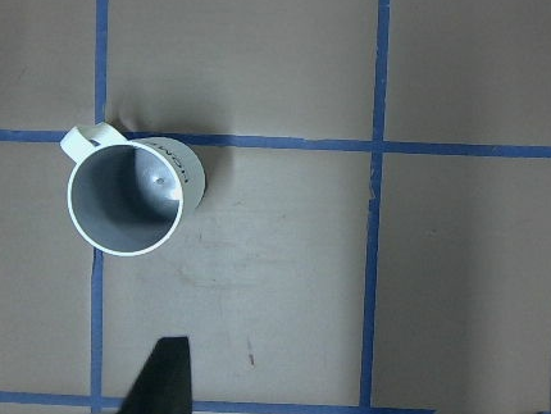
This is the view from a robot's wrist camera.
Compute the depth of the cup located at (131,187) in camera coordinates. [metres] Number only.
0.526
Q: lateral offset of the cup located at (131,187) from the end effector's fingertips. [metres]
left: 0.183
